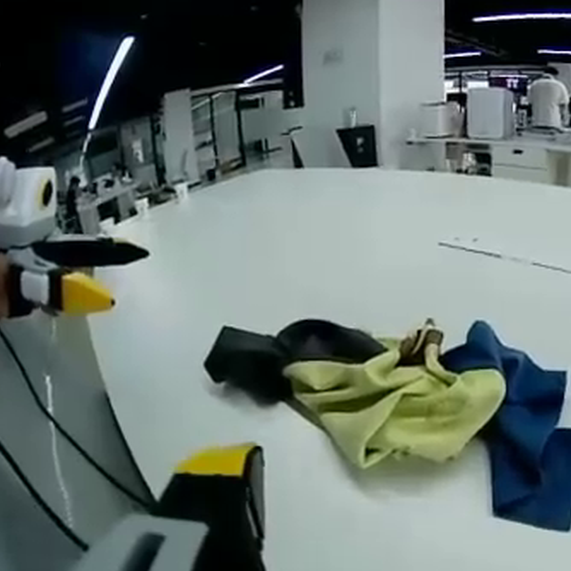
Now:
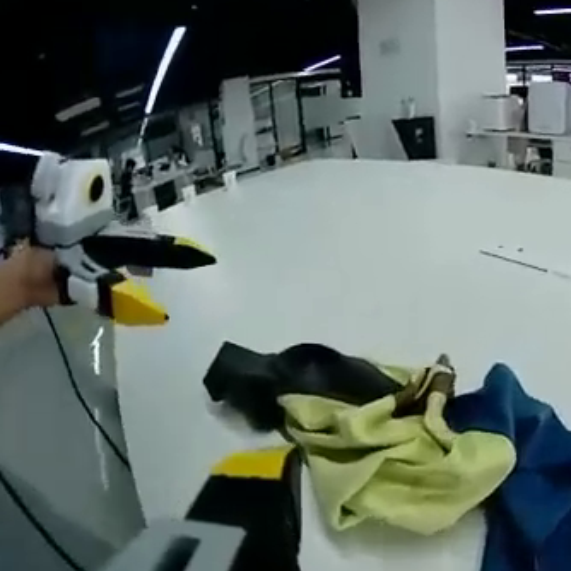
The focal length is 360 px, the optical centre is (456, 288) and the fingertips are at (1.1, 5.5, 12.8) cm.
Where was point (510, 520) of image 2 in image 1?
[509, 440]
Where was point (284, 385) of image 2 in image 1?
[289, 357]
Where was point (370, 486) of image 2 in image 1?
[389, 423]
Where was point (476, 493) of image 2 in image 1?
[478, 418]
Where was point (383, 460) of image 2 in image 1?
[400, 397]
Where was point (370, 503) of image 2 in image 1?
[392, 437]
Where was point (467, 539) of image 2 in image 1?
[473, 462]
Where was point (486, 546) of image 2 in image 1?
[492, 464]
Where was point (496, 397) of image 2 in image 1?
[481, 345]
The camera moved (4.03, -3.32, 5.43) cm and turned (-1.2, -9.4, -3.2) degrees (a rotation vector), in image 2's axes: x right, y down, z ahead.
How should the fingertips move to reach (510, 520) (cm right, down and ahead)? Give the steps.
In image 1: (509, 440)
Lens distortion: too large to triangulate
Depth by eye ~ 18.6 cm
Right of the camera ~ 3.3 cm
Down from the camera ~ 14.2 cm
From the fingertips = (right, down, depth) - fingertips = (3.3, 14.2, 18.6) - (1.1, 5.5, 12.8) = (2.2, 8.7, 5.8) cm
Between the fingers? no
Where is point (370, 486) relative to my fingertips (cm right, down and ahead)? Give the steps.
In image 1: (389, 423)
Lens distortion: too large to triangulate
Depth by eye ~ 19.4 cm
Right of the camera ~ -5.3 cm
Down from the camera ~ 12.2 cm
From the fingertips = (right, down, depth) - fingertips = (-5.3, 12.2, 19.4) - (1.1, 5.5, 12.8) = (-6.4, 6.7, 6.6) cm
Between the fingers? no
